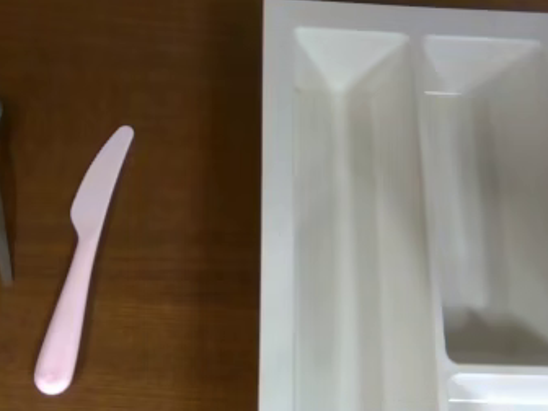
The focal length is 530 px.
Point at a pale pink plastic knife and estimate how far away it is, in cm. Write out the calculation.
Position in the image: (57, 356)
Edges: (46, 393), (111, 137)
Apparent span = √((111 − 46)² + (393 − 137)²) = 264 px
Actual span ≈ 16.4 cm
Depth = focal length × actual span / apparent span = 530 × 16.4 / 264 = 32.9 cm
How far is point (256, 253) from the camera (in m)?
0.329
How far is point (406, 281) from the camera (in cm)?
30.0
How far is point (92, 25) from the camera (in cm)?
36.9
